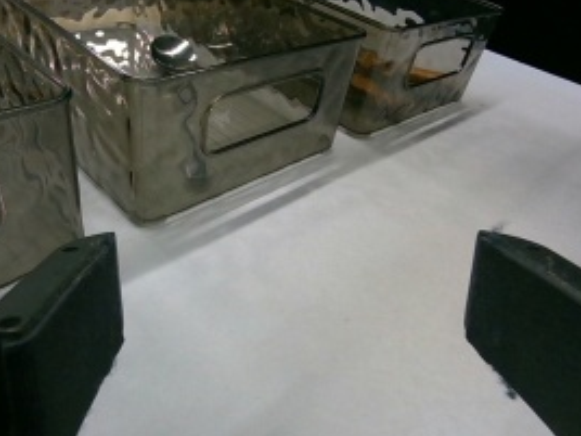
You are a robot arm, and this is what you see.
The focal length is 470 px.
The z-distance from the camera to the spot at column 111, row 419 is 153 mm.
The z-distance from the camera to the spot at column 365, row 157 is 319 mm.
Between the spot at column 256, row 291 and the spot at column 491, row 257, the distance is 133 mm.
Seen from the camera, the spot at column 200, row 231 lies at a depth of 235 mm.
The distance between the lens and the spot at column 256, row 291 is 210 mm.
From the lens, the spot at column 289, row 408 is about 169 mm away.
